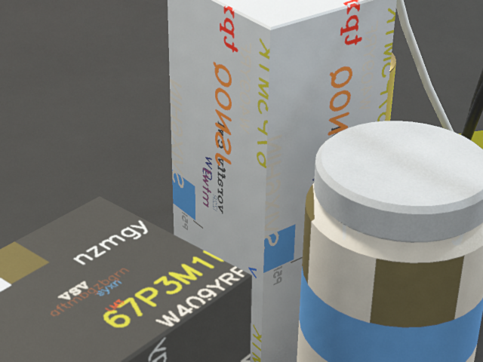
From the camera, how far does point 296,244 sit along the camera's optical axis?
1.444 feet

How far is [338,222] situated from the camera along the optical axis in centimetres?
35.7

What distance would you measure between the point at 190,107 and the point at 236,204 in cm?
4.8

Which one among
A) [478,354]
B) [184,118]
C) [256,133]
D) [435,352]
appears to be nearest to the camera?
[435,352]

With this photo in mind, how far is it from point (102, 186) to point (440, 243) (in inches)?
12.99

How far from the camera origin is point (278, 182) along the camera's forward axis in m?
0.415

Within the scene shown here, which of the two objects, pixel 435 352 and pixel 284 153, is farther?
pixel 284 153

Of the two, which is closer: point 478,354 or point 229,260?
point 229,260

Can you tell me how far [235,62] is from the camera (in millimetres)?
401

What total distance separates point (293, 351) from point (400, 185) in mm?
149

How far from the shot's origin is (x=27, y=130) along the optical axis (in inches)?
27.50

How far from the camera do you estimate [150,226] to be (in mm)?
305

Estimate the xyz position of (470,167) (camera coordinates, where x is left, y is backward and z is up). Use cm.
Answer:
(-8.2, -36.1, 0.5)

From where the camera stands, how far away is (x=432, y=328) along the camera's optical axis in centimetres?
36.1

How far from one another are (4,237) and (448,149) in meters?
0.307

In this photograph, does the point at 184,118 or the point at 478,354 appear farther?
the point at 478,354

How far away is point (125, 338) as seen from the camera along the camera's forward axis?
26.0cm

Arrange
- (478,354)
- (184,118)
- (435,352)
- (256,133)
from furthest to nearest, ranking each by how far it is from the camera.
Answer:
(478,354) → (184,118) → (256,133) → (435,352)

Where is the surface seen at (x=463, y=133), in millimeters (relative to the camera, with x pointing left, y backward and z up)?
(-132, -595, 28)

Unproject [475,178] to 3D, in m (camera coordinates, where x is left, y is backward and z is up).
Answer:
(-0.082, -0.354, 0.001)

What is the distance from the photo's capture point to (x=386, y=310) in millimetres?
356

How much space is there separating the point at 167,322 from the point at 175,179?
21.0 centimetres

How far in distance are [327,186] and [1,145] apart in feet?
1.252
